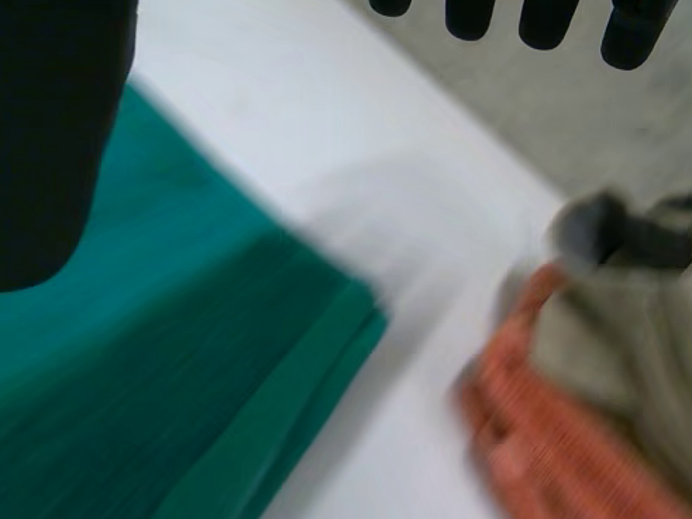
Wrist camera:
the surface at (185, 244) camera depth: 24.5 cm
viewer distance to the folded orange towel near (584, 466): 22.0 cm
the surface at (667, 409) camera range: 19.6 cm
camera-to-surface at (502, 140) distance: 61.9 cm
